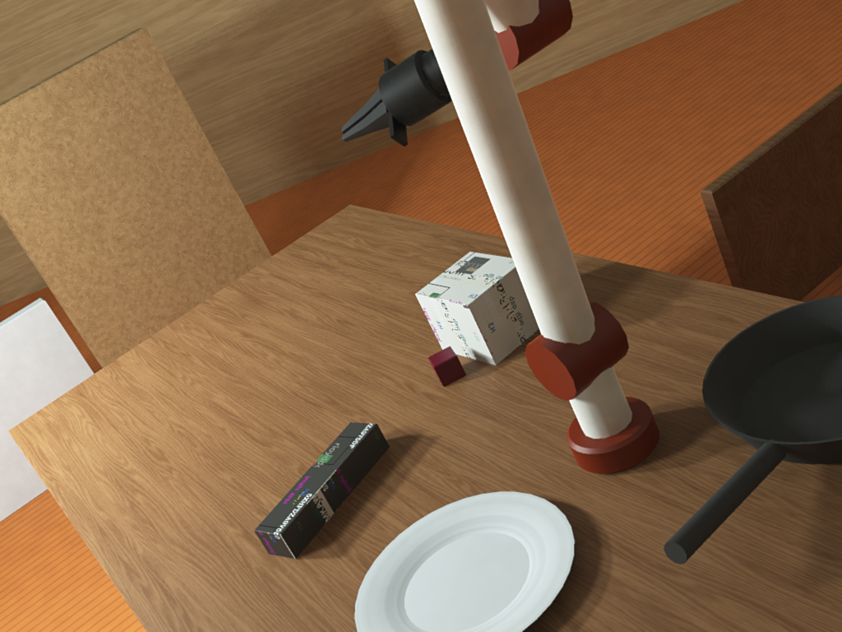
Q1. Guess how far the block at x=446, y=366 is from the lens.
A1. 141cm

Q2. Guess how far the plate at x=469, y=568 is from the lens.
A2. 109cm

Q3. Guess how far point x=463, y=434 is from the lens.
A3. 131cm

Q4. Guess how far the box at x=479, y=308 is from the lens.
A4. 138cm

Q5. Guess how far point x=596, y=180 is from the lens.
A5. 342cm

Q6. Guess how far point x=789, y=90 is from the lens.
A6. 339cm

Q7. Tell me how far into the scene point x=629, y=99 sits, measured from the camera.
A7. 392cm

